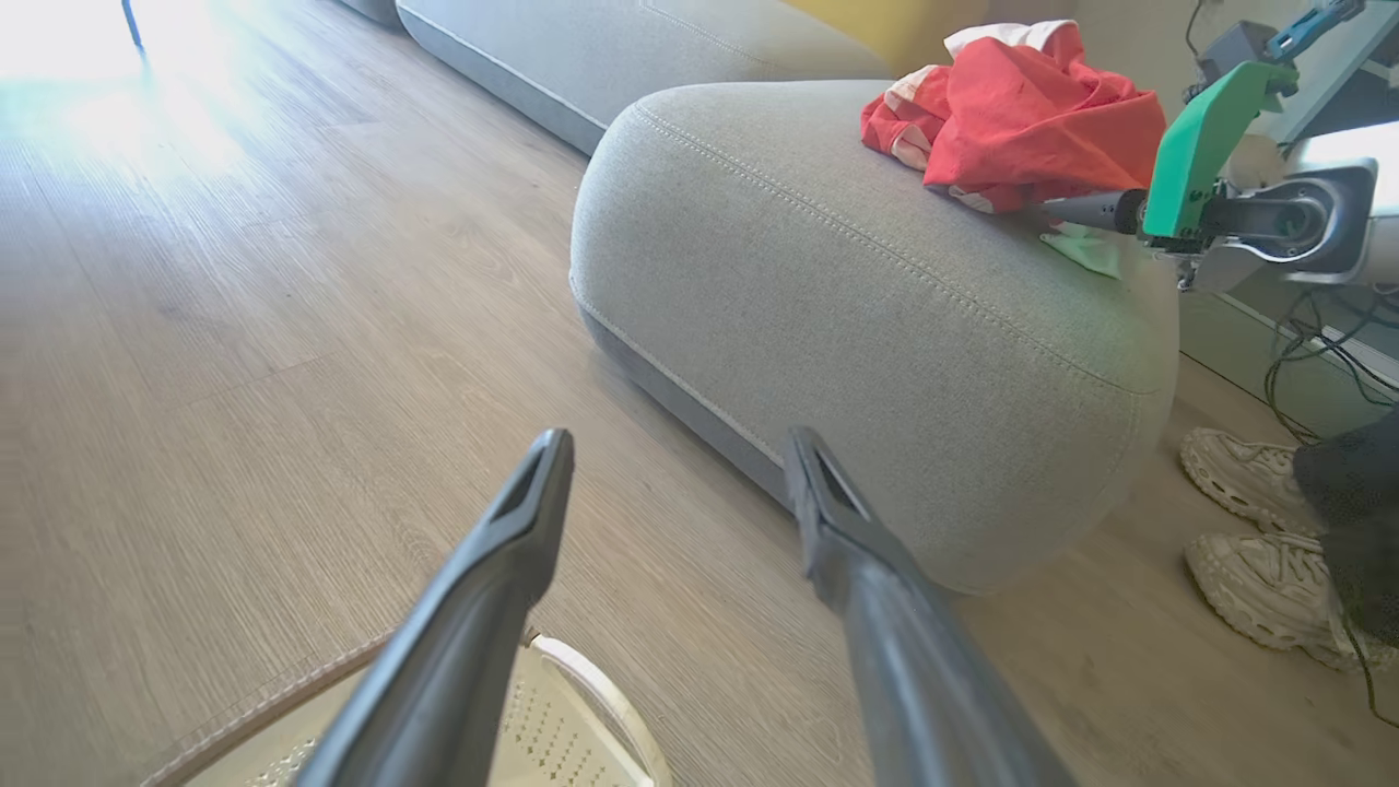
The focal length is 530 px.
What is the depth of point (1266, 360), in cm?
117.3
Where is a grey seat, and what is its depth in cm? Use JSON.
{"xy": [874, 295], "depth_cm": 41.0}
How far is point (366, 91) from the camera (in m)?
1.107
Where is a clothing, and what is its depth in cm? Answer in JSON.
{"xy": [1017, 121], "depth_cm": 39.4}
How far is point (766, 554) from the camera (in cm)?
57.7
